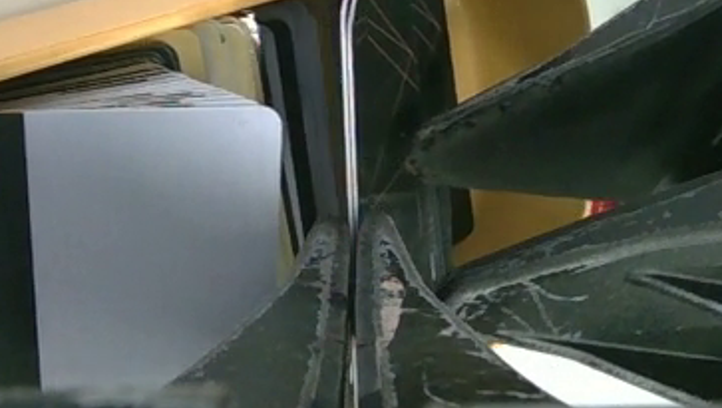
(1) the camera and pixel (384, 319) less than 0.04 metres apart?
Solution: No
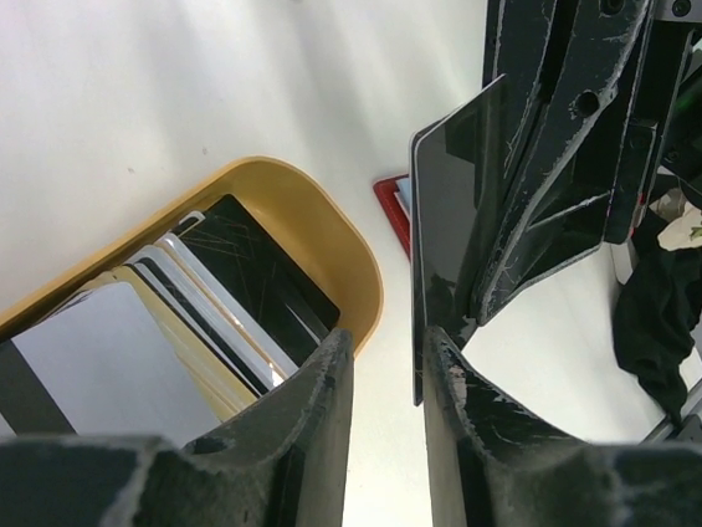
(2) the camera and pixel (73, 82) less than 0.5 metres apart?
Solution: Yes
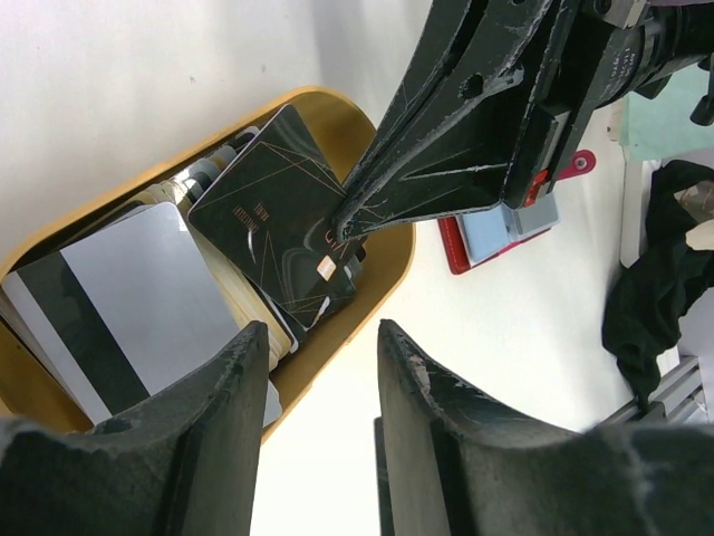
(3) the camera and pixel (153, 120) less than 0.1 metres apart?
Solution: No
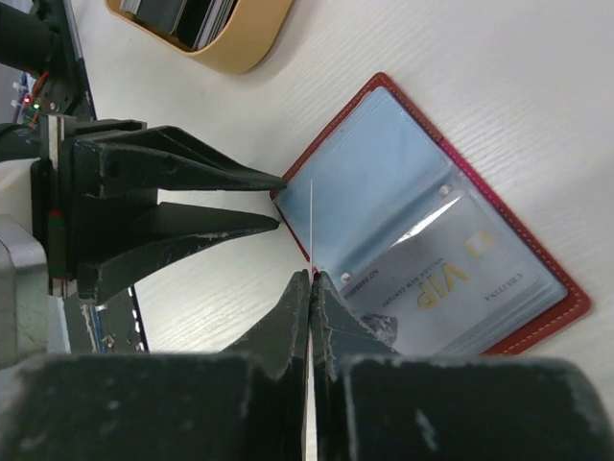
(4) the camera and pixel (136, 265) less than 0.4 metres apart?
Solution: Yes
